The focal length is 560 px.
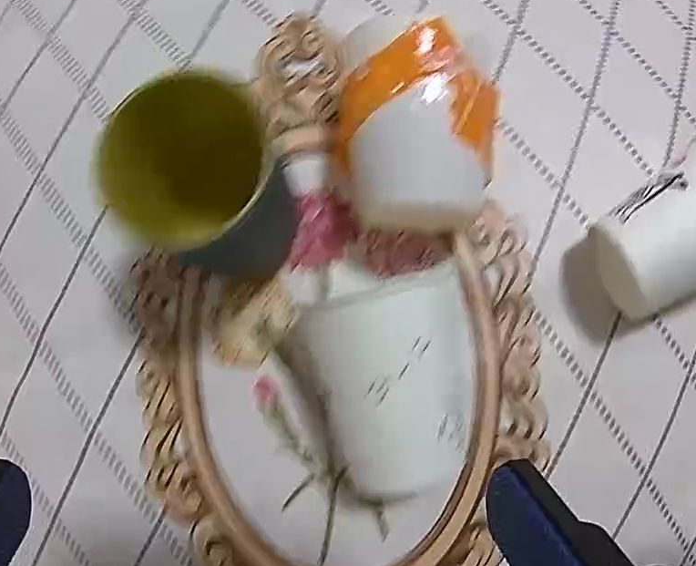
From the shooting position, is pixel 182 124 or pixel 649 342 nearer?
pixel 182 124

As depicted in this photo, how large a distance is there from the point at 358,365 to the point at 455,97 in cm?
12.4

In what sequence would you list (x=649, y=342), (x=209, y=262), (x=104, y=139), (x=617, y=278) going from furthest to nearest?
(x=649, y=342) → (x=617, y=278) → (x=209, y=262) → (x=104, y=139)

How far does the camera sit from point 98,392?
0.960 ft

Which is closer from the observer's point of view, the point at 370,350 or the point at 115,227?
the point at 370,350

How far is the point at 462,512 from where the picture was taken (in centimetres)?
27.7

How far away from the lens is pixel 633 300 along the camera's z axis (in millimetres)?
258

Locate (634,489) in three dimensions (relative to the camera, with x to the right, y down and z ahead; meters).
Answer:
(0.168, 0.114, 0.275)

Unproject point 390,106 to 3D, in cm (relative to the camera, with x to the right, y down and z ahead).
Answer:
(2.0, -7.8, 24.0)

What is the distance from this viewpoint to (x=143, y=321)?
298 mm

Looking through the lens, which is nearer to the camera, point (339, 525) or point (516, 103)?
point (339, 525)

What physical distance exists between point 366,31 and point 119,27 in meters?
0.19

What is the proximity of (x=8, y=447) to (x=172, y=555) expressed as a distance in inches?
4.88

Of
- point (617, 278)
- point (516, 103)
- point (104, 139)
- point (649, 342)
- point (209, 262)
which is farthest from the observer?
point (516, 103)

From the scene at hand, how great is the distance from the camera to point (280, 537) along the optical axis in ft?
0.91

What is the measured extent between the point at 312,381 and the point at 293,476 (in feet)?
0.17

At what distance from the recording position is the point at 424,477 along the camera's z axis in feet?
0.76

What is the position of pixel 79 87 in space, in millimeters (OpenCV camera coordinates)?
(-173, -132, 324)

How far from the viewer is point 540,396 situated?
285 mm

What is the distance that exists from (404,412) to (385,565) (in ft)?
0.35

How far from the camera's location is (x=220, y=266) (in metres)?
0.26

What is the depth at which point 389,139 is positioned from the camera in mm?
242

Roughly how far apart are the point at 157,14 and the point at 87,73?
0.204 ft
